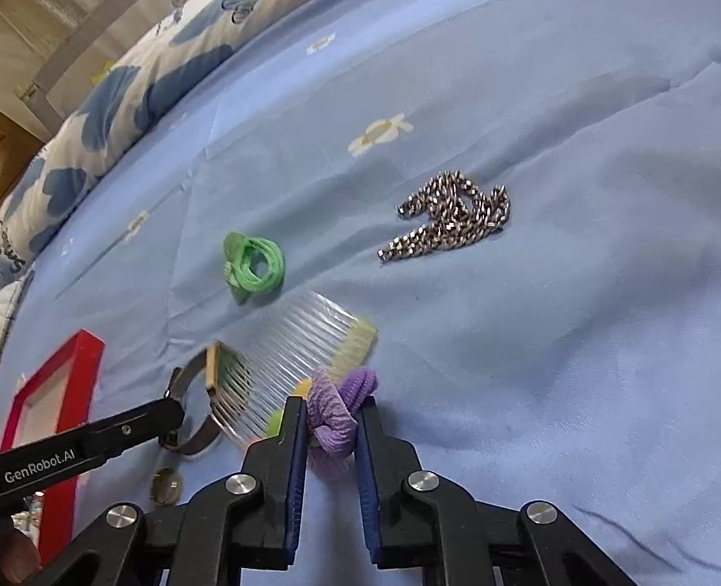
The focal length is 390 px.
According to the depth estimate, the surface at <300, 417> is 4 in from the camera.
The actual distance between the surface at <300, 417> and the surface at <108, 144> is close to 35 in.
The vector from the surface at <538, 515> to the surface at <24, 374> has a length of 25 in.
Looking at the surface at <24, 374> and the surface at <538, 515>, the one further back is the surface at <24, 374>.
